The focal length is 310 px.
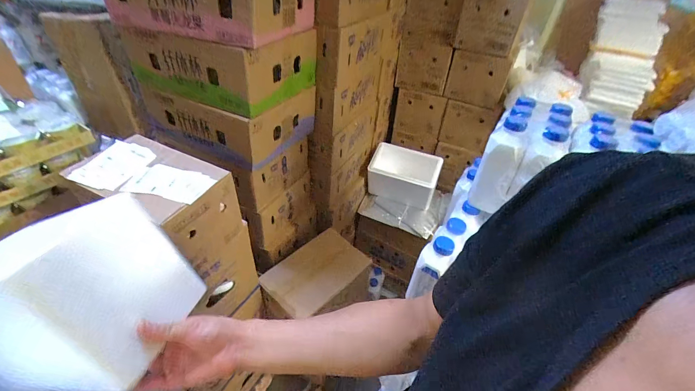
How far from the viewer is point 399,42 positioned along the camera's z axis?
3.790ft

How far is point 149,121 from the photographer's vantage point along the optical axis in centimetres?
96.5

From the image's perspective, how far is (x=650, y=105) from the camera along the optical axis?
1.63 m

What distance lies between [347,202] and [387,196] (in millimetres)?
173

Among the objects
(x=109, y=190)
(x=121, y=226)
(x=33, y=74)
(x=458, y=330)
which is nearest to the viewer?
(x=458, y=330)

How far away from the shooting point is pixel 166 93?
2.798ft

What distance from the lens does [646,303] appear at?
5.88 inches

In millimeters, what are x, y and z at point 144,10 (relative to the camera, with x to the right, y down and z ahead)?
(-448, -409, 694)

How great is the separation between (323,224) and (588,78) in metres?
1.49

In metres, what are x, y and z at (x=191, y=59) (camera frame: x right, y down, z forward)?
(-0.364, -0.318, 0.734)

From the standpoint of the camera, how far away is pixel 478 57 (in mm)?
1094

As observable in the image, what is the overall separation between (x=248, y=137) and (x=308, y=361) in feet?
1.86

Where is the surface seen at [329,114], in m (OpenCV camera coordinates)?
(-0.060, -0.268, 1.040)

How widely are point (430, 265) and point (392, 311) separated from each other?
0.814 feet

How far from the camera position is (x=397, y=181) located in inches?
50.40

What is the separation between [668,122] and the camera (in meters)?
0.55

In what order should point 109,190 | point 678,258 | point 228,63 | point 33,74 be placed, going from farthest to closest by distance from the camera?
1. point 33,74
2. point 228,63
3. point 109,190
4. point 678,258

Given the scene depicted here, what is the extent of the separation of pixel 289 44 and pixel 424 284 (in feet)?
2.44

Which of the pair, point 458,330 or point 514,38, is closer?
point 458,330

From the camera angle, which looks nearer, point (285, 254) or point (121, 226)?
point (121, 226)

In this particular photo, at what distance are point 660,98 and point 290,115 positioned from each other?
6.377 ft

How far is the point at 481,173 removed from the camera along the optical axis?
649 millimetres

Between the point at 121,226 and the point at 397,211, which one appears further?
the point at 397,211
